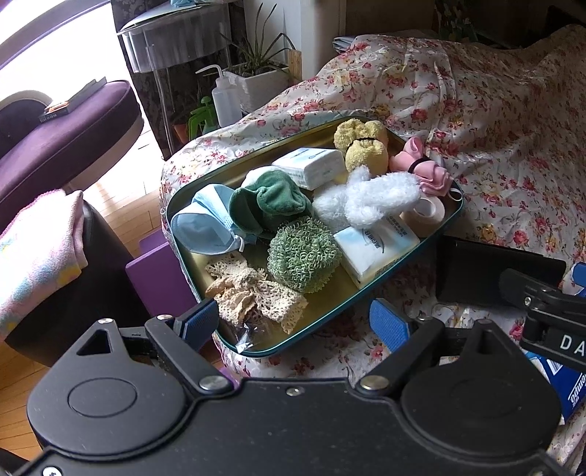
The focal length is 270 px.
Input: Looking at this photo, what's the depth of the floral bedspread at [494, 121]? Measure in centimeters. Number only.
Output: 33
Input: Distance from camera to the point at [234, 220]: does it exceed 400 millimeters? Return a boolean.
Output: false
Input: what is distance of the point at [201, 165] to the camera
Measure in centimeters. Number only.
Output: 37
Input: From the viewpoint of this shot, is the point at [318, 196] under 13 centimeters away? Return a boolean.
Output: false
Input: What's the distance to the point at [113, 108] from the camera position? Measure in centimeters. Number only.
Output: 56
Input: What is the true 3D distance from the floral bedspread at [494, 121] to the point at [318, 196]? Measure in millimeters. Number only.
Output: 341
